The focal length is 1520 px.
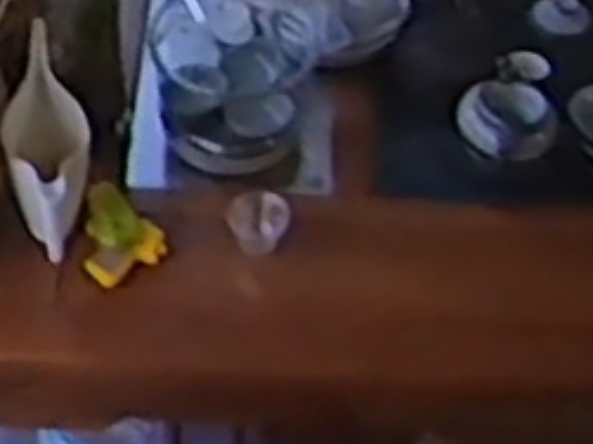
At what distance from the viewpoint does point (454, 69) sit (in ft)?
5.225

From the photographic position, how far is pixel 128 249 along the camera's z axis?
132.4 cm

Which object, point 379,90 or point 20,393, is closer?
point 20,393

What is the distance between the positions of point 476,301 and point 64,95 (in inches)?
16.35

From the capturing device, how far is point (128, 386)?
4.373 ft

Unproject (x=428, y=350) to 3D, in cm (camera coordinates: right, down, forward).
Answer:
(11.5, 11.2, 132.2)

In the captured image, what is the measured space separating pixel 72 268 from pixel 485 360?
1.208 feet

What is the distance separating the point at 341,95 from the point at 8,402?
433 millimetres

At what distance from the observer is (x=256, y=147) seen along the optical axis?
56.54 inches

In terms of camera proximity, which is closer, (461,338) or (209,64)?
(461,338)

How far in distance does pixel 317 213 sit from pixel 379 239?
0.066m

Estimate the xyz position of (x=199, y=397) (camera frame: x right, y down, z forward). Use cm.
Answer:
(-8.7, 15.8, 137.2)

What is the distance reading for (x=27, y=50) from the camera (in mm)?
1361

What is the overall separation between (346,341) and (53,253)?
0.868 feet

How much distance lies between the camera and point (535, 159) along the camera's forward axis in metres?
1.446

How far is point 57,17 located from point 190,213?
8.28 inches

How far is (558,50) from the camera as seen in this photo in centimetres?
162.4

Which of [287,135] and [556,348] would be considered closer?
[556,348]

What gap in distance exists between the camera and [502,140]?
1422 mm

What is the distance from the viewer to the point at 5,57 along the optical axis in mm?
1378

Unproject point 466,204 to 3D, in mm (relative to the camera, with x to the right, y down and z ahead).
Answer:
(157, -16, 1394)
